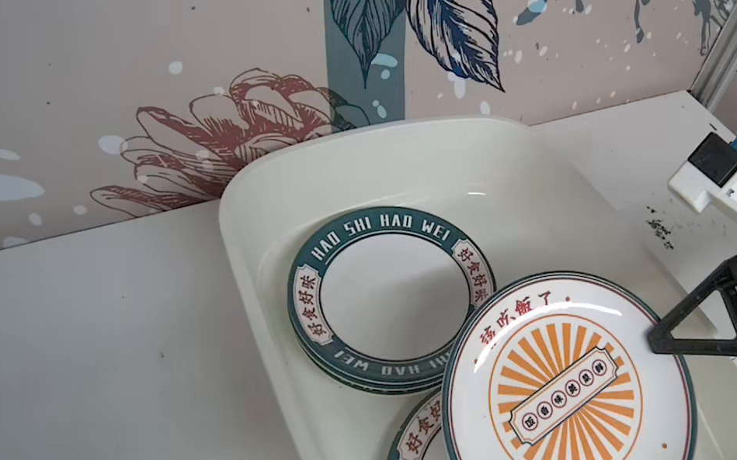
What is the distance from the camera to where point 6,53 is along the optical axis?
1.520ft

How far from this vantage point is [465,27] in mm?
591

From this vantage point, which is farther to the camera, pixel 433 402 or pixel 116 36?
pixel 116 36

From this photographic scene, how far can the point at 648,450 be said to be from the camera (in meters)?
0.309

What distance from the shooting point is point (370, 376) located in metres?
0.420

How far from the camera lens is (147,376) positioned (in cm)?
45.6

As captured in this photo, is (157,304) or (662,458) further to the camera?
(157,304)

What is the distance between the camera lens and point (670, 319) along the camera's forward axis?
328 mm

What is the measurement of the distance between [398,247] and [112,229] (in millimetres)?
250

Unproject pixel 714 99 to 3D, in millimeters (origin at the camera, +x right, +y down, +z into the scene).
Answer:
(595, -218, 807)

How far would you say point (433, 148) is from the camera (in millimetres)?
548

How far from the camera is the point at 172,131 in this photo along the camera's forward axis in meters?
0.545

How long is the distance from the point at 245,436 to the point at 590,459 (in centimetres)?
25.7

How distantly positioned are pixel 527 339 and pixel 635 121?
535 mm

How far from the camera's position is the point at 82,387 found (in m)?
0.451

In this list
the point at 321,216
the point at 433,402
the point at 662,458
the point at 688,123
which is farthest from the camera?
the point at 688,123

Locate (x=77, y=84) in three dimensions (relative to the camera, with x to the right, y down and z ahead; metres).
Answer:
(-0.210, -0.101, 0.492)

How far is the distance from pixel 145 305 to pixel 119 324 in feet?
0.074

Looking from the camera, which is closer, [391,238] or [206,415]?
[206,415]

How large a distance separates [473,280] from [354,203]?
0.457 ft

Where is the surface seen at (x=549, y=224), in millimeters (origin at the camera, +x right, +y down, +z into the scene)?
(193, -7, 534)

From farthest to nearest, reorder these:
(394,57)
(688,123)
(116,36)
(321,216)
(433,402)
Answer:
(688,123) > (394,57) > (321,216) > (116,36) > (433,402)

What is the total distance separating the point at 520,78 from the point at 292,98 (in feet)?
0.940
